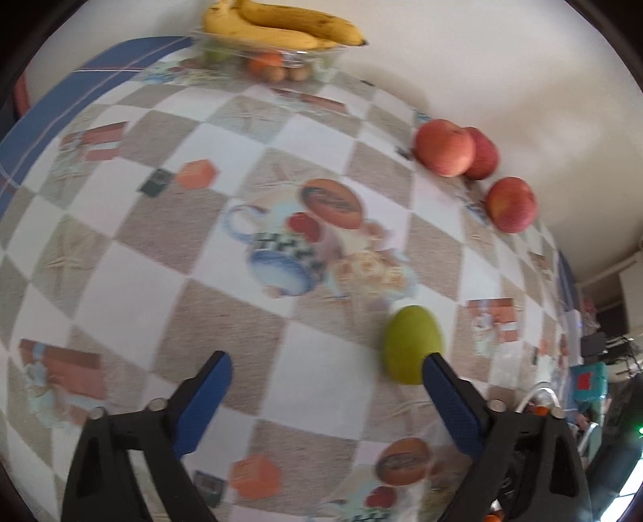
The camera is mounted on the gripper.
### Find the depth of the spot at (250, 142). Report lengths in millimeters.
172 millimeters

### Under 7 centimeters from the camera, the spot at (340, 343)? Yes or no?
No

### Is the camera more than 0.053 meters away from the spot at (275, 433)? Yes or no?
Yes

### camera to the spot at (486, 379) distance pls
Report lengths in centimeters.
18.7 centimeters

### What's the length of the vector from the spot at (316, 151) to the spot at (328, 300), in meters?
0.129 meters

